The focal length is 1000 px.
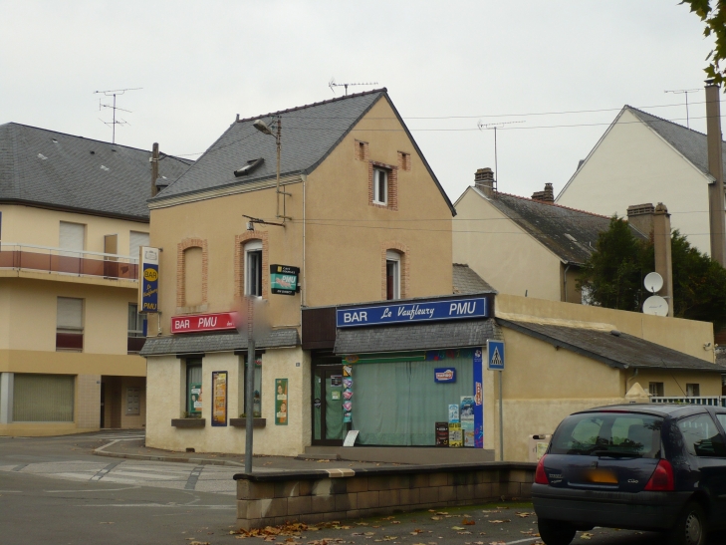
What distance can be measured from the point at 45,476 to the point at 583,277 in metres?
26.0

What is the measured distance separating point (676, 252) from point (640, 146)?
38.9 ft

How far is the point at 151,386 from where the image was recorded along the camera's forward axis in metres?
29.4

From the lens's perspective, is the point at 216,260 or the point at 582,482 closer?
the point at 582,482

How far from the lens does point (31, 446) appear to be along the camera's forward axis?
2927 centimetres

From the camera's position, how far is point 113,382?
139 ft

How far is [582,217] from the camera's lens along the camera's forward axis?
156ft

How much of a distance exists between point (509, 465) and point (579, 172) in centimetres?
3996

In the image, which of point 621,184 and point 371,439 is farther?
point 621,184

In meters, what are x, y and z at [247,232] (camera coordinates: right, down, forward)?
(-3.14, -1.08, 27.10)

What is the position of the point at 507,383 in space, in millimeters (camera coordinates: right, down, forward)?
(3164, 2422, 21842)

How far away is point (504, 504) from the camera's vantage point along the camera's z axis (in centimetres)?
1413

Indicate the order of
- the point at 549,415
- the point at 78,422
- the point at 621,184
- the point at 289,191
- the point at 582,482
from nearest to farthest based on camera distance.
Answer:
the point at 582,482
the point at 549,415
the point at 289,191
the point at 78,422
the point at 621,184

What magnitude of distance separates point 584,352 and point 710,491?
11.0 meters

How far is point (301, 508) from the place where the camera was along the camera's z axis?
38.2 ft

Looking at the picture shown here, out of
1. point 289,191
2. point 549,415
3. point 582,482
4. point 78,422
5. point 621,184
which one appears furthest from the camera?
point 621,184

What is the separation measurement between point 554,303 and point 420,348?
11.6 feet

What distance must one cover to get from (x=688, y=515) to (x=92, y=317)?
33695 mm

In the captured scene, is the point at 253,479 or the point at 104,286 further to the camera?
the point at 104,286

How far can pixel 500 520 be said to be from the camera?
12241 millimetres

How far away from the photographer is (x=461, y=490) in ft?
45.4

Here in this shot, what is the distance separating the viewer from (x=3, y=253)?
36913 mm

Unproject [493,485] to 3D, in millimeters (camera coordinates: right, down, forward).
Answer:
(1888, 3083, 14421)
